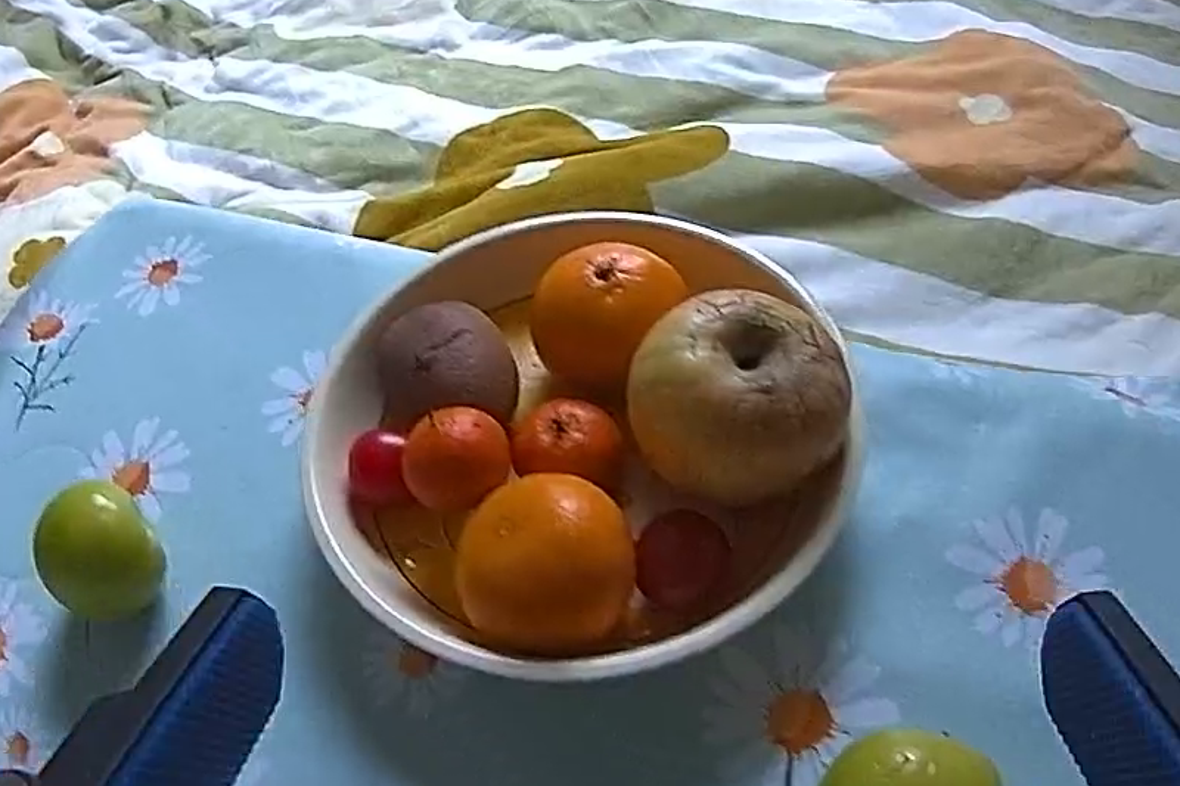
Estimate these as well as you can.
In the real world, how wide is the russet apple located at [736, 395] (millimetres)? 71 millimetres or so.
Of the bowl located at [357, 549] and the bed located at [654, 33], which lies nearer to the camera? The bowl is closer to the camera.
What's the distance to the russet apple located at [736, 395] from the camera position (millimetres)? I'd estimate 269 millimetres.
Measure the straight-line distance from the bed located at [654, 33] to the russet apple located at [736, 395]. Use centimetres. Roughly 68.5 centimetres in a straight line.
